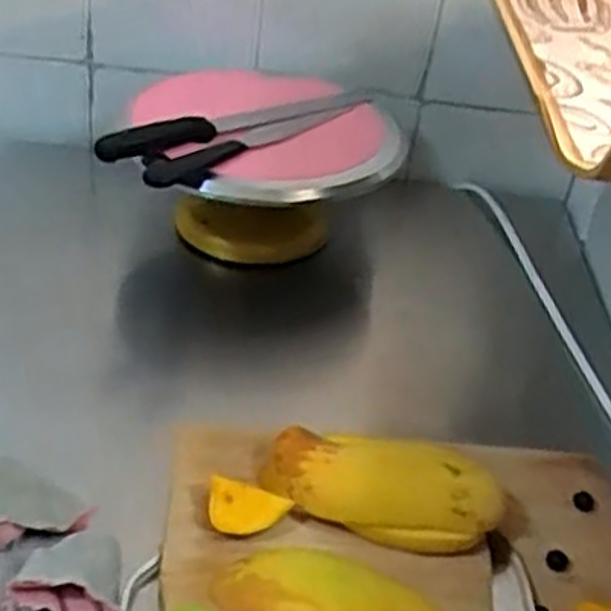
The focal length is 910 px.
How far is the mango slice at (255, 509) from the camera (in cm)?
63.9
